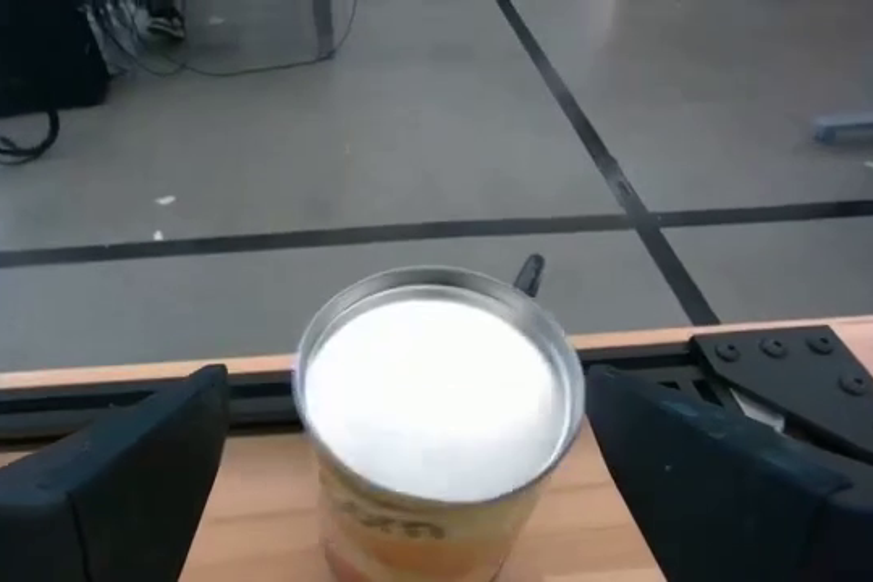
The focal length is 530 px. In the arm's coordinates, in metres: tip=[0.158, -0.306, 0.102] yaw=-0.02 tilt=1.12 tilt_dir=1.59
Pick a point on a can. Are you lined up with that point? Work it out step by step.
Can: at (437, 403)
Spot straight below the gripper: (416, 426)
Error right in the picture ≈ 0.006 m
Error up in the picture ≈ 0.006 m
Picture right, in the arm's axes = (cos(yaw), sin(yaw)) = (cos(-0.02), sin(-0.02)) = (1.000, -0.020)
Picture up, in the arm's axes = (-sin(yaw), cos(yaw)) = (0.020, 1.000)
Move = error right · picture right + error up · picture up = 0.006 · (1.000, -0.020) + 0.006 · (0.020, 1.000) = (0.006, 0.006) m
Target = tip + move = (0.158, -0.306) + (0.006, 0.006) = (0.164, -0.300) m
Length of the move = √(0.006² + 0.006²) = 0.008 m
Lined up (within 0.02 m)? 0.008 < 0.02, so yes
